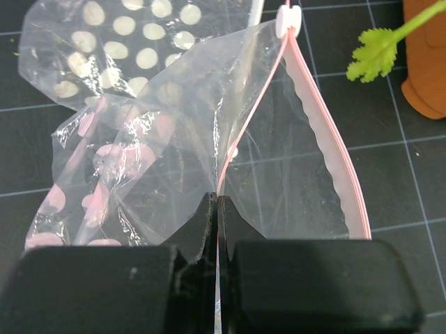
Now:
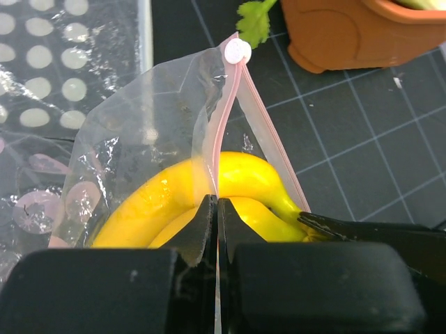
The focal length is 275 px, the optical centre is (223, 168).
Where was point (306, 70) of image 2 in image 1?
[420, 113]
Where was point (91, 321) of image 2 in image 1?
on the gripper
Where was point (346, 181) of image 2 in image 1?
out of view
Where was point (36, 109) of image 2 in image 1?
[132, 106]
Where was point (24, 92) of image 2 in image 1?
[126, 89]
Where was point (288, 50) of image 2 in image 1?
[402, 88]
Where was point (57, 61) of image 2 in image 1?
[161, 64]
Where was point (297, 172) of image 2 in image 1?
[383, 228]
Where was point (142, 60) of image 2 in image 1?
[239, 75]
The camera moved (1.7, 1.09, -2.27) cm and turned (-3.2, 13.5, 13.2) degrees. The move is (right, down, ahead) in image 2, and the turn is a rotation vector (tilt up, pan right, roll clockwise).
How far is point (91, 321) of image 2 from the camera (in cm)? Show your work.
Match in image 1: it moves with the camera, so can't triangulate
Depth by eye ≈ 2.9 cm
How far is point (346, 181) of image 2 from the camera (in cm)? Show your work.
Match in image 1: out of view, so can't triangulate
Depth by eye ≈ 43.0 cm
